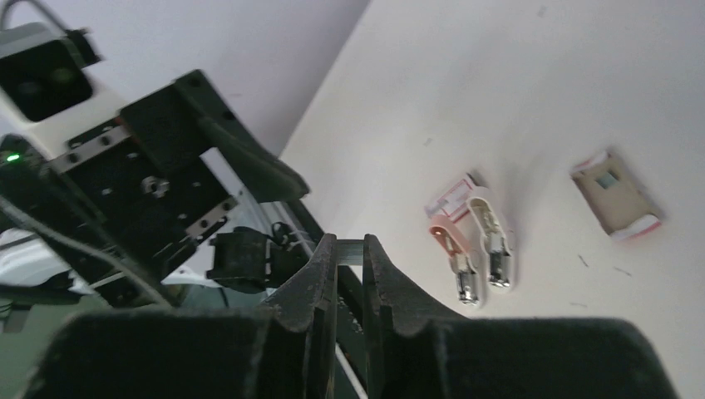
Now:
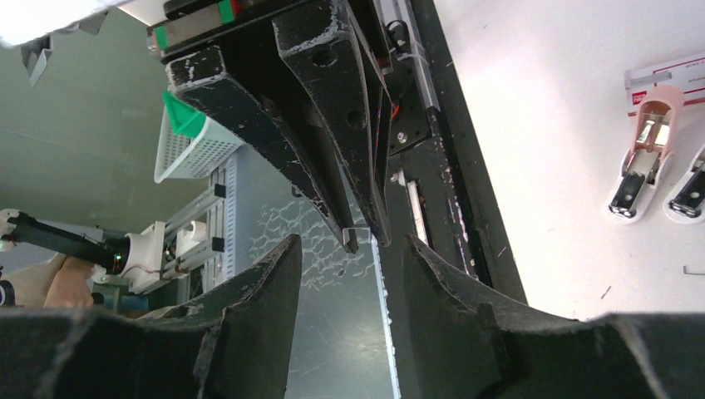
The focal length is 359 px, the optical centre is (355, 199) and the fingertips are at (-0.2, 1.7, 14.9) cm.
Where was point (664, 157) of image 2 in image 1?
[468, 253]
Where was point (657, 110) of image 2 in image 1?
[442, 231]
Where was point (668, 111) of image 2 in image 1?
[446, 231]
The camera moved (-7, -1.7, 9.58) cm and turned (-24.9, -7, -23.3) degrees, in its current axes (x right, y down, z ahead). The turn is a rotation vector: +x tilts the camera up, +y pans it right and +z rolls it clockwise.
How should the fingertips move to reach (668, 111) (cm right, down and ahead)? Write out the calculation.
In image 1: (446, 231)
Lens distortion: small
Corrected for the turn = (446, 231) rotated by (24.9, 7, 23.3) degrees = (509, 119)
Parallax in x = 509 - 668 = -159 px
Pixels from centre = 509 - 355 = 154 px
Depth = (focal length * move right - pixels from centre * move ahead) / parallax = (359 * (-7) - 154 * 9.58) / (-159) = (-2513 - 1475.32) / (-159) = -3988.32 / (-159) = 25.1 cm
Right of the camera: about 22.2 cm
Down from the camera: about -6.3 cm
Offset = (right, down, depth) - fingertips = (22.2, -6.3, 25.1) - (-0.2, 1.7, 14.9) = (22.4, -8.0, 10.2) cm
Between the fingers? no
